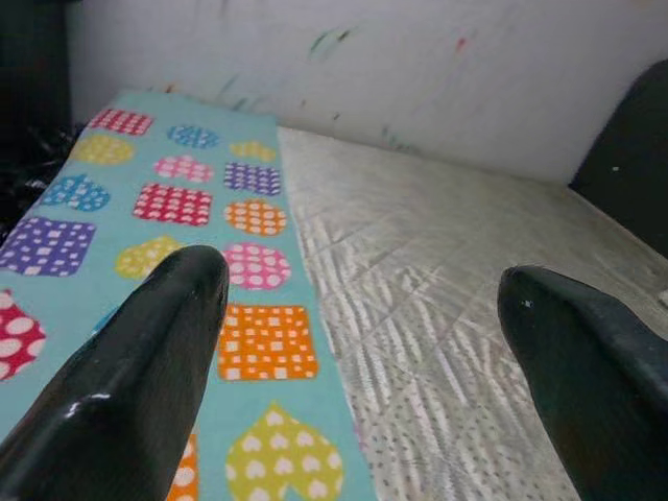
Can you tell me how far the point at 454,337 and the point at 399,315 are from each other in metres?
0.100

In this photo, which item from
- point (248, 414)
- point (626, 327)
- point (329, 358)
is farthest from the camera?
point (329, 358)

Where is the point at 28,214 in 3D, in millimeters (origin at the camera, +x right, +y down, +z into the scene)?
(-491, -56, 664)

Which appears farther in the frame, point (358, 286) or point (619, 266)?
point (619, 266)

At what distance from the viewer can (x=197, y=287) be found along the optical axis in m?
0.080

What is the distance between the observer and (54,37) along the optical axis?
1027 mm

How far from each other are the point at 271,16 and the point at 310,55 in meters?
0.152

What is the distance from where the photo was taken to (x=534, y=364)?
8.7 cm

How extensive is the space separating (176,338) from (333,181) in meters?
1.055

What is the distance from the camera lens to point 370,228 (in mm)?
959

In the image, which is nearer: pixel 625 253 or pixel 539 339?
pixel 539 339

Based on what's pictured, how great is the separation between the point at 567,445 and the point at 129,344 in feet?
0.248

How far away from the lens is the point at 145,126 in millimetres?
1021

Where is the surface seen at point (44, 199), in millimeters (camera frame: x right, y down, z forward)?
(-494, -84, 703)

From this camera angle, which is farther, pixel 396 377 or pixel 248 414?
pixel 396 377

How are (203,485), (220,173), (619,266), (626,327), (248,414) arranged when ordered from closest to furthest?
(626,327) → (203,485) → (248,414) → (220,173) → (619,266)

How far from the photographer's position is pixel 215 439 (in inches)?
18.04

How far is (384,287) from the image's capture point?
0.788 meters

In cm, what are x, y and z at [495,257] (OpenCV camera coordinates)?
(37.1, 1.7, 102.1)

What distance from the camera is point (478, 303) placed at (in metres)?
0.834

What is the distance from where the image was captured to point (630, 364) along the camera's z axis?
0.063 m

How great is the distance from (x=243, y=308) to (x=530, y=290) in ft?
1.896

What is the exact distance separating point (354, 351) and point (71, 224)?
489mm
